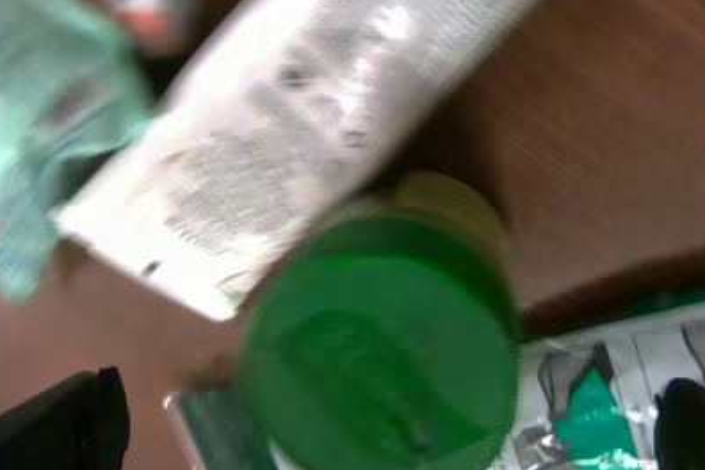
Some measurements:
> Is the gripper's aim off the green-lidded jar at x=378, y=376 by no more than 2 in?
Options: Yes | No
Yes
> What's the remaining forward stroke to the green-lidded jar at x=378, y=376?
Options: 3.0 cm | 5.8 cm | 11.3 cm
3.0 cm
